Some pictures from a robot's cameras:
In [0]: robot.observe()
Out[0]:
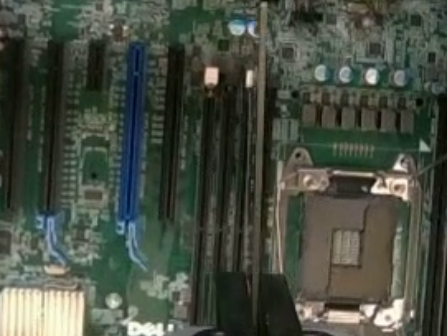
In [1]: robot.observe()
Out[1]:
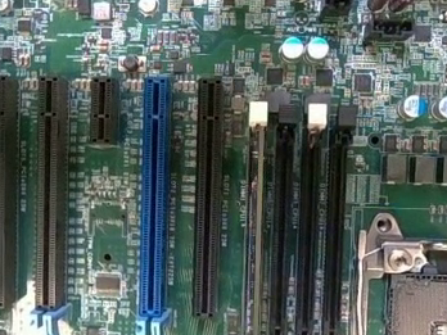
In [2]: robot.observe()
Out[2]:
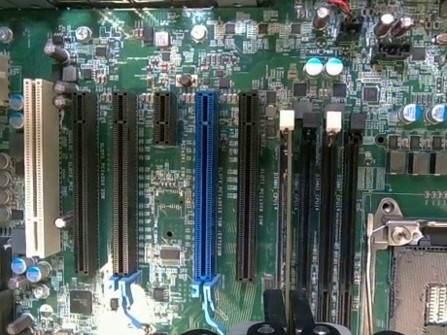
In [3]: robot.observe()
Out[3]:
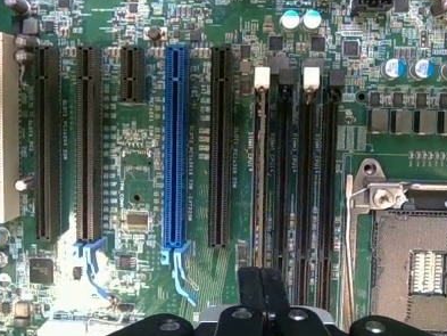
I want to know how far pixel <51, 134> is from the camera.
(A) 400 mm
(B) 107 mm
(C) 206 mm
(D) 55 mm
C
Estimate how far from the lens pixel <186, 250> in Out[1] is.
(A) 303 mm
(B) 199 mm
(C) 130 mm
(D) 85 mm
B
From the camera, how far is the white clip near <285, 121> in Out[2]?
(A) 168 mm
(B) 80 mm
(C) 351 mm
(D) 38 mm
A
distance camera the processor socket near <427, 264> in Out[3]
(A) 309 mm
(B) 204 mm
B
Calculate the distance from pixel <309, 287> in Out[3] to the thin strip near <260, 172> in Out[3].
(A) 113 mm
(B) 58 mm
B
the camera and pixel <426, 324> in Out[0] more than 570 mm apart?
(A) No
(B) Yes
A
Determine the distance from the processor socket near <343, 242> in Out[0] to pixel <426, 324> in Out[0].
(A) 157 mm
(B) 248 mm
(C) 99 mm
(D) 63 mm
D
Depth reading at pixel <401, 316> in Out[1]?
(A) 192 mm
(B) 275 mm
A
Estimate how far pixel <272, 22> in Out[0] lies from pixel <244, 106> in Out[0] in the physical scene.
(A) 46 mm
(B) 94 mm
A
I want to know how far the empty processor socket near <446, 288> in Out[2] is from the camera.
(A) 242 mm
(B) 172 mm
B
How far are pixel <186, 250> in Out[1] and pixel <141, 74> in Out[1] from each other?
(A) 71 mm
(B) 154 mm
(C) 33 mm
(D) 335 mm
A
